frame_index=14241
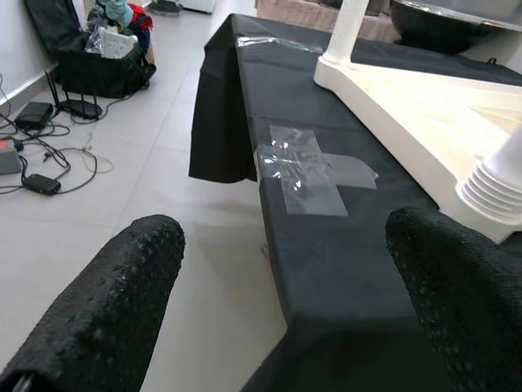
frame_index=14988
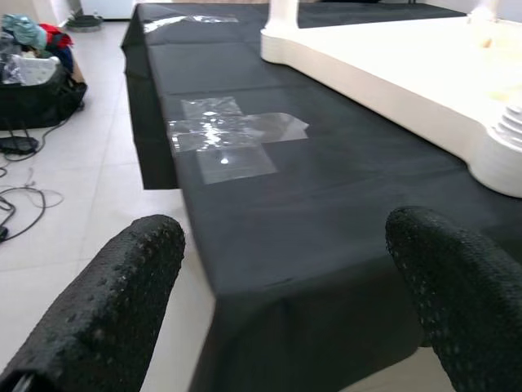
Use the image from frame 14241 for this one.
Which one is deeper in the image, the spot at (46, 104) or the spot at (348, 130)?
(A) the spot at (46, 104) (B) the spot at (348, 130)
A
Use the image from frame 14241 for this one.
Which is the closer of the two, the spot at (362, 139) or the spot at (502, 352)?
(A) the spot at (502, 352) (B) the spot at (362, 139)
A
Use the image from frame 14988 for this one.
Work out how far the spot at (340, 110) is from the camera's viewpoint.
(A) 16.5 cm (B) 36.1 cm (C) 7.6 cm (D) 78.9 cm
B
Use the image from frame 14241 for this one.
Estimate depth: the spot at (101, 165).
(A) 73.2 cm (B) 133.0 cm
B
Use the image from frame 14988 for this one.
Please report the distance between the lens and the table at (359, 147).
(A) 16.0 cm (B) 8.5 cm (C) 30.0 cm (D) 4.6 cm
C
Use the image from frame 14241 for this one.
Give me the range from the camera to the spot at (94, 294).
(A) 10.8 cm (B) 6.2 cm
B
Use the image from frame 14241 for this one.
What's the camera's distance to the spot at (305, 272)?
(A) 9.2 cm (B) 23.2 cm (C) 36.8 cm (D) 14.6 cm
B
